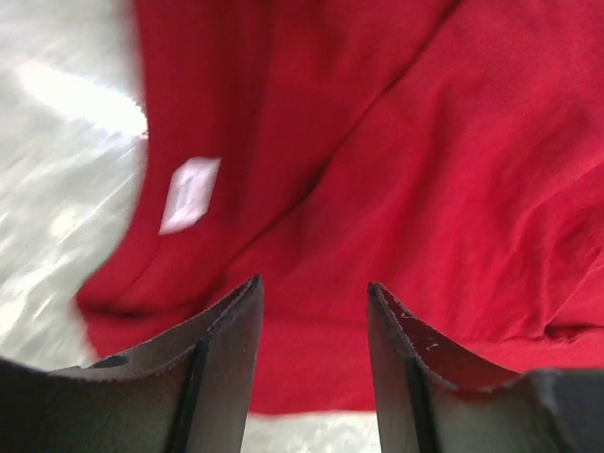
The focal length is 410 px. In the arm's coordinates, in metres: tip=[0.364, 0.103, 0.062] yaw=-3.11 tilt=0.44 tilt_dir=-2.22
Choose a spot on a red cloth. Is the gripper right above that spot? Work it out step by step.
Red cloth: at (446, 145)
Where the gripper would land: (291, 232)
Gap right in the picture ≈ 0.072 m
Gap up in the picture ≈ 0.035 m
Picture right, in the arm's axes = (cos(yaw), sin(yaw)) = (cos(-3.11), sin(-3.11)) = (-1.000, -0.032)
Picture up, in the arm's axes = (-sin(yaw), cos(yaw)) = (0.032, -1.000)
Move = gap right · picture right + gap up · picture up = 0.072 · (-1.000, -0.032) + 0.035 · (0.032, -1.000) = (-0.071, -0.037) m
Target = tip + move = (0.364, 0.103) + (-0.071, -0.037) = (0.293, 0.066) m
Distance to move = √((-0.071)² + (-0.037)²) = 0.080 m
Lined up (within 0.02 m)? 0.080 ≥ 0.02, so no
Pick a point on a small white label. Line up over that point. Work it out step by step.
Small white label: at (192, 182)
Where the gripper would land: (291, 232)
Gap right in the picture ≈ -0.039 m
Gap up in the picture ≈ 0.028 m
Picture right, in the arm's axes = (cos(yaw), sin(yaw)) = (cos(-3.11), sin(-3.11)) = (-1.000, -0.032)
Picture up, in the arm's axes = (-sin(yaw), cos(yaw)) = (0.032, -1.000)
Move = gap right · picture right + gap up · picture up = -0.039 · (-1.000, -0.032) + 0.028 · (0.032, -1.000) = (0.040, -0.027) m
Target = tip + move = (0.364, 0.103) + (0.040, -0.027) = (0.404, 0.076) m
Distance to move = √(0.040² + (-0.027)²) = 0.048 m
Lined up to begin with (within 0.02 m)? 0.048 ≥ 0.02, so no
